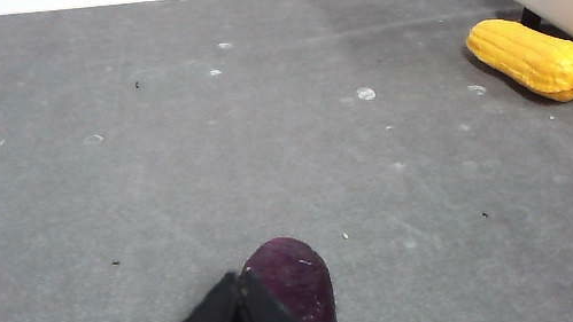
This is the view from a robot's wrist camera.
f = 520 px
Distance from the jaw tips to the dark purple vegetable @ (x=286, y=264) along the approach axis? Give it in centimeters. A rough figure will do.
The dark purple vegetable @ (x=286, y=264): 10 cm.
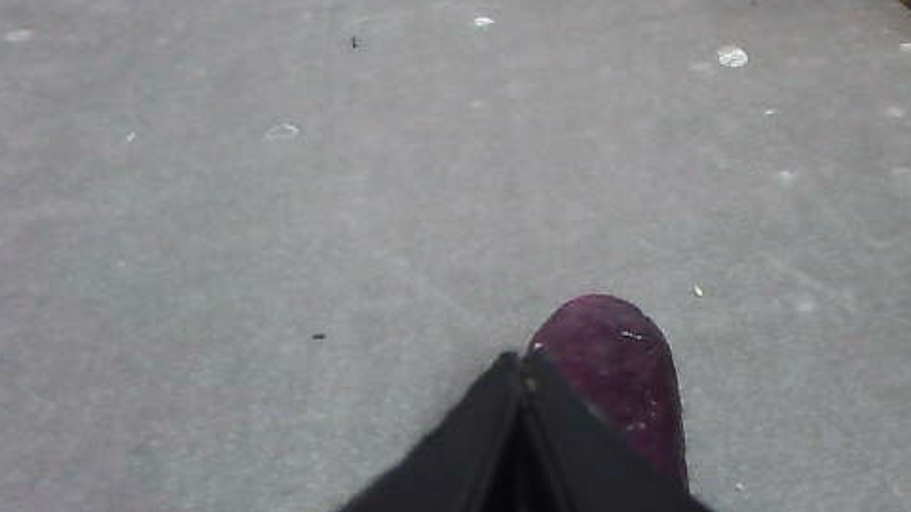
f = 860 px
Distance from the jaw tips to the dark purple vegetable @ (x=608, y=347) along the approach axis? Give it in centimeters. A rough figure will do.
The dark purple vegetable @ (x=608, y=347): 10 cm.
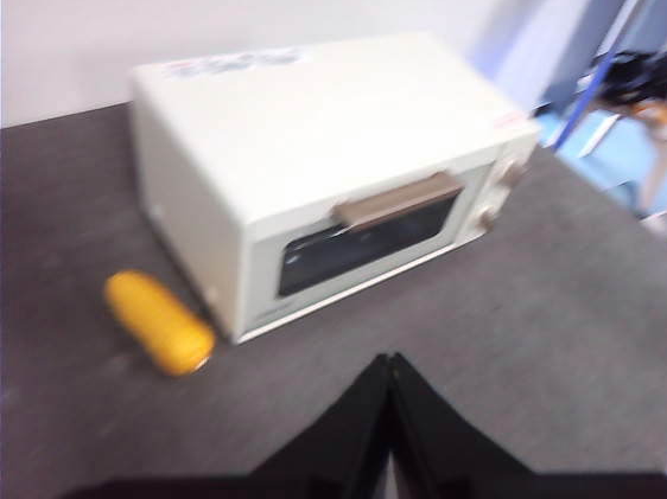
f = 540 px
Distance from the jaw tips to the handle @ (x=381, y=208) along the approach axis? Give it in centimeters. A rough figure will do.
The handle @ (x=381, y=208): 34 cm.
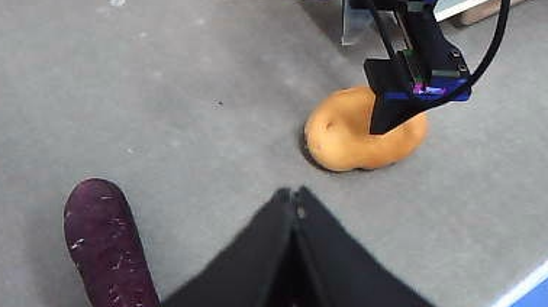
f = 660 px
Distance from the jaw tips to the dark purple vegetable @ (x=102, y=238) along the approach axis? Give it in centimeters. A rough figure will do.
The dark purple vegetable @ (x=102, y=238): 26 cm.
